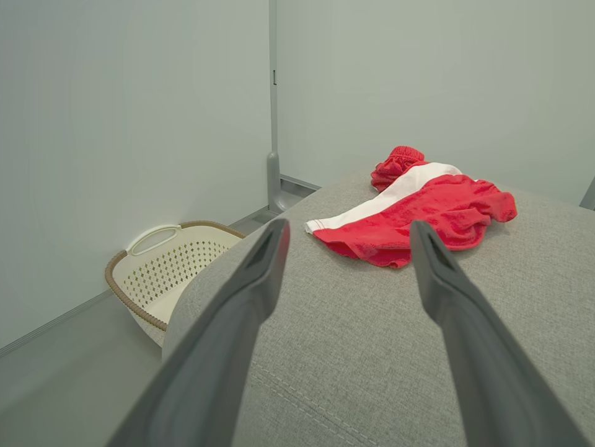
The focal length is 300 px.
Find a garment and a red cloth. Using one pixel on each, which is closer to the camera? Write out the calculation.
Garment: at (432, 194), depth ≈ 33.9 cm
Red cloth: at (407, 157), depth ≈ 39.3 cm
Compare the depths: 33.9 < 39.3
Closer: garment
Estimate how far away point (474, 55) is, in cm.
71.8
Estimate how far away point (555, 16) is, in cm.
62.0
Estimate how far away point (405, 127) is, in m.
0.867
